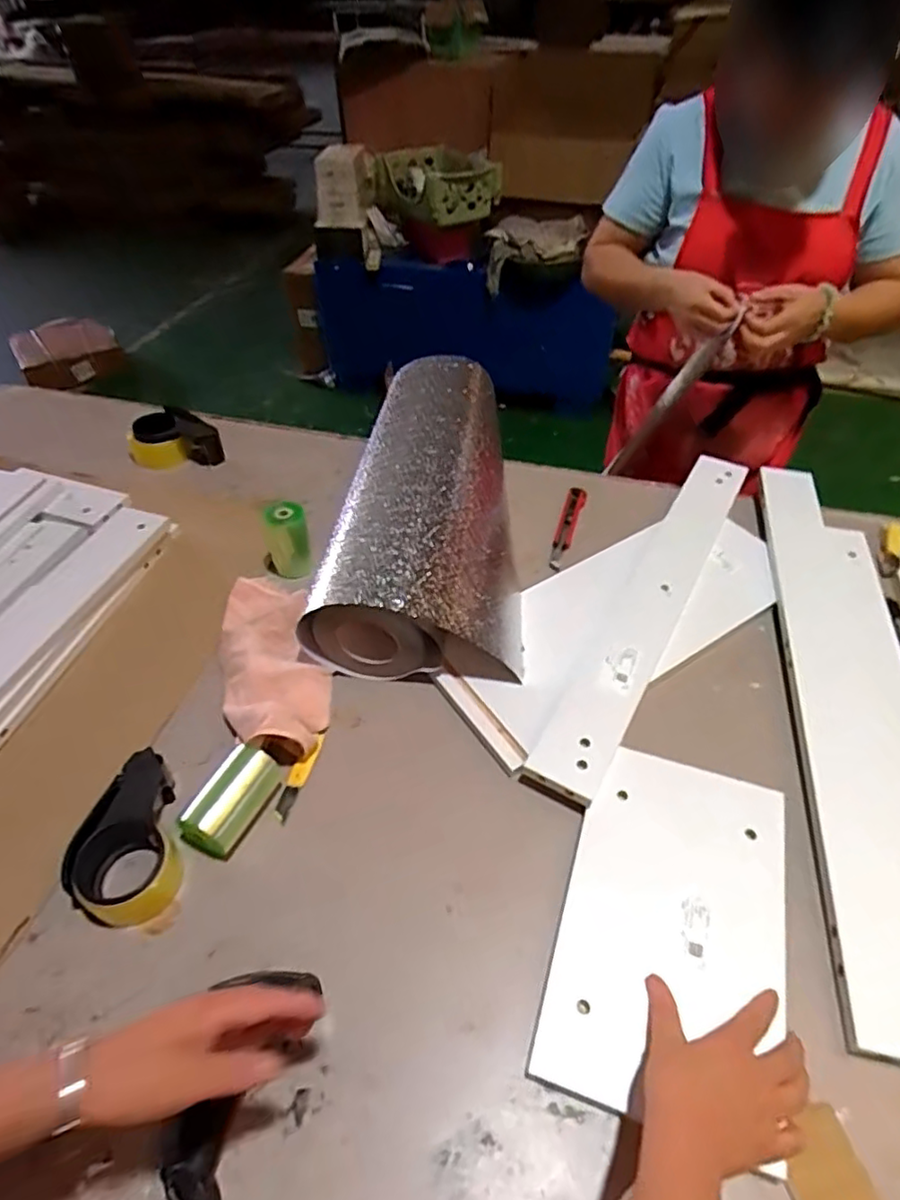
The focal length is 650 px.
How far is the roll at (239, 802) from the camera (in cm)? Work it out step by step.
Edge pixels: (266, 751), (193, 848)
Actual size ≈ 12.6 cm
Size in the image = sqrt((266 - 193)^2 + (848 - 751)^2) = 121 px
Depth = focal length * actual size / size in the image = 650 * 12.6 / 121 = 67.7 cm
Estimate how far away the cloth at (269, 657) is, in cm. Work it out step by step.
Edge pixels: (290, 588), (290, 757)
Actual size ≈ 21.1 cm
Size in the image = 757 - 588 = 169 px
Depth = focal length * actual size / size in the image = 650 * 21.1 / 169 = 81.2 cm
